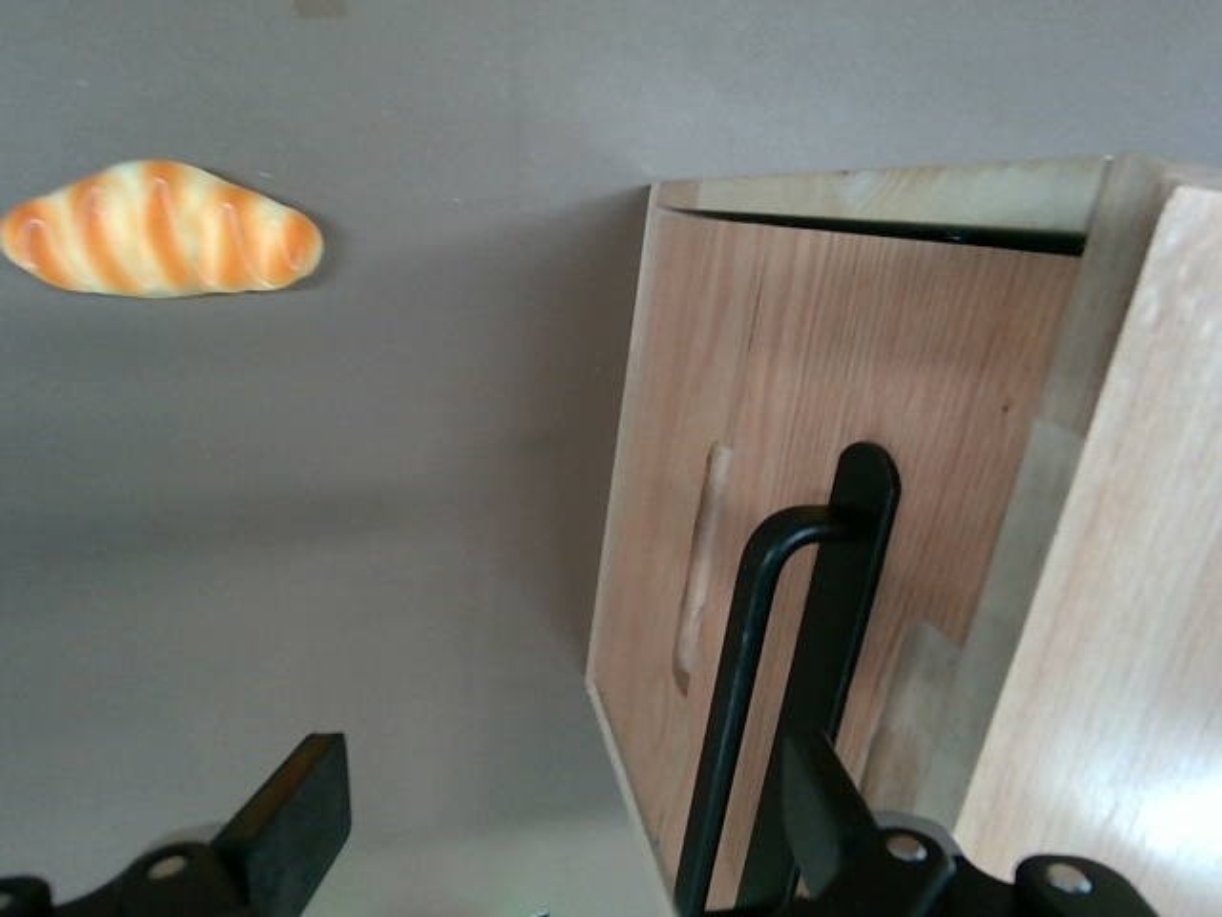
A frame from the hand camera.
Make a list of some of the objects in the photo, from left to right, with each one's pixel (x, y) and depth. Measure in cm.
1. orange striped bread: [138, 228]; 33.8 cm
2. wooden cabinet: [1035, 352]; 15.6 cm

